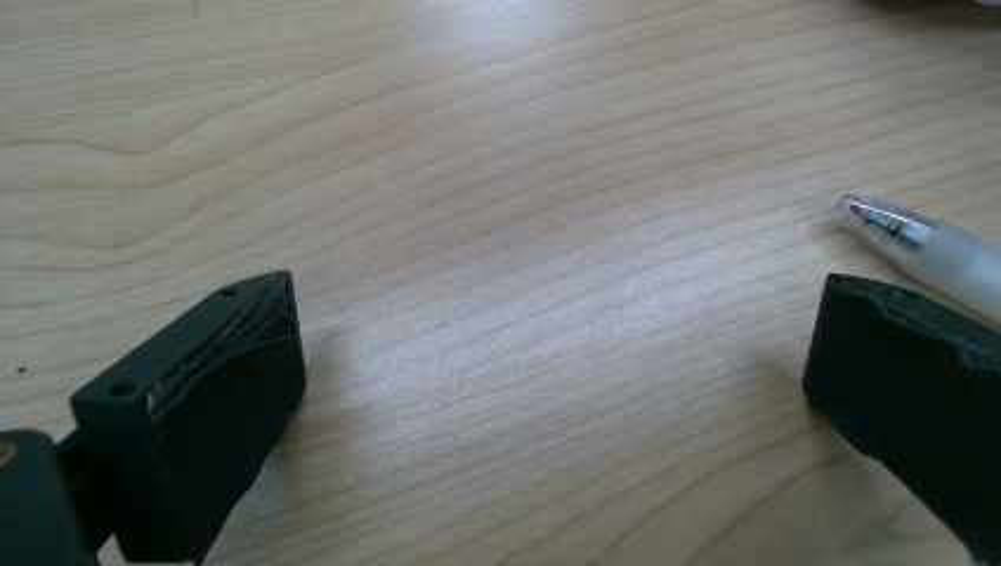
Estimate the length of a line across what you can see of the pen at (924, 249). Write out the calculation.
True span ~ 1.1 cm
Edges: (912, 274), (939, 221)
Apparent span = sqrt((939 - 912)**2 + (274 - 221)**2) = 59 px
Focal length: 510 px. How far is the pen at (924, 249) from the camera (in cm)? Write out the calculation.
Distance = focal length * true span / apparent span = 510 * 1.1 / 59 = 9.5 cm
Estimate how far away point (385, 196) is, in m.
0.11
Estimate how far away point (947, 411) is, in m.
0.06
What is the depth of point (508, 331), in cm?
10.0
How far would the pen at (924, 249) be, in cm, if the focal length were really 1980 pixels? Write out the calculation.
Distance = focal length * true span / apparent span = 1980 * 1.1 / 59 = 36.9 cm
